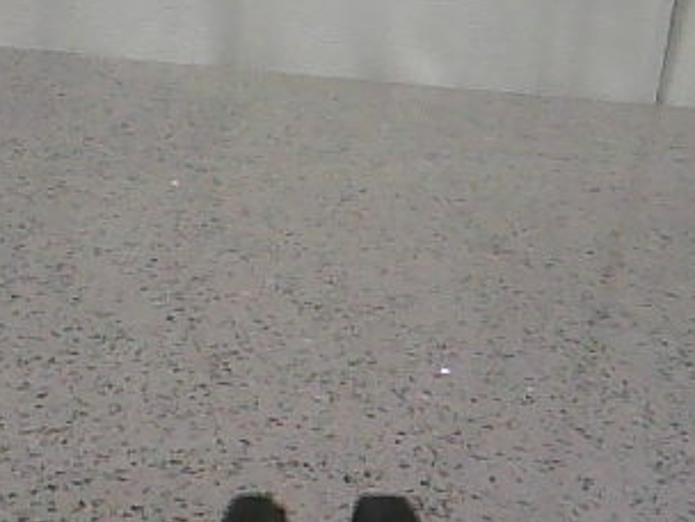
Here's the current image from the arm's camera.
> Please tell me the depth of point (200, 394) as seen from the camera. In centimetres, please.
30.6 cm
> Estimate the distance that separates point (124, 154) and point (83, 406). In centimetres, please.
19.6 cm
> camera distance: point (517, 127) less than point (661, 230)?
no
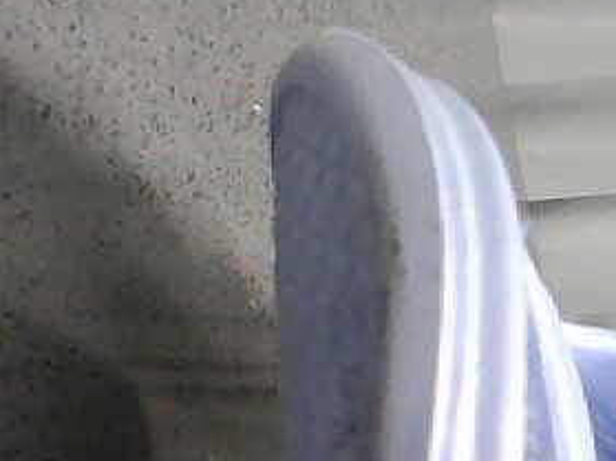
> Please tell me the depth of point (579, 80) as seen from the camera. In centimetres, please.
74.5 cm
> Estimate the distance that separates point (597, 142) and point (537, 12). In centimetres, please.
13.2 cm
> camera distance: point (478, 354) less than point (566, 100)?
yes
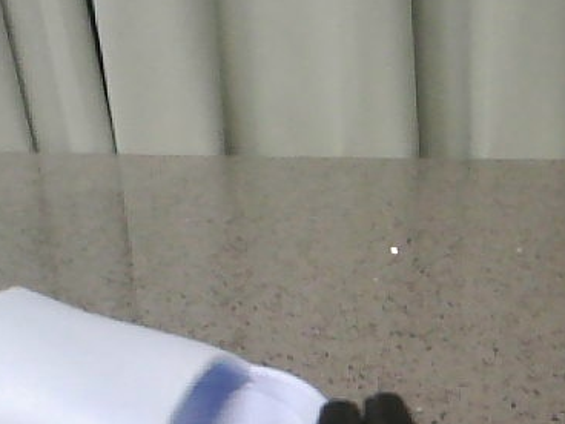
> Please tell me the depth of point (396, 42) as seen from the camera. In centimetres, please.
60.9 cm
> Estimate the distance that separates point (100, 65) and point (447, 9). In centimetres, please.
29.7 cm
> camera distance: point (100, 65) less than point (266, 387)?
no
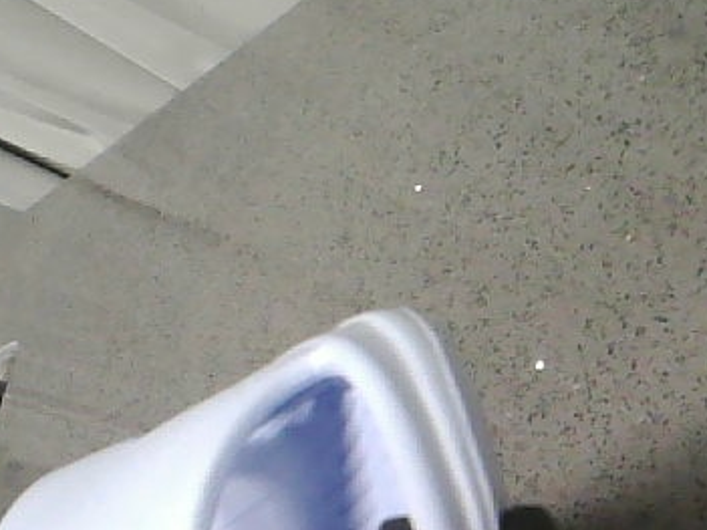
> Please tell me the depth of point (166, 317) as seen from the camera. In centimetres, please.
70.8 cm
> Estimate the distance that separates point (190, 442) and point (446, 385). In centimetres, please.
4.9 cm
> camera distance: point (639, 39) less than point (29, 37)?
yes
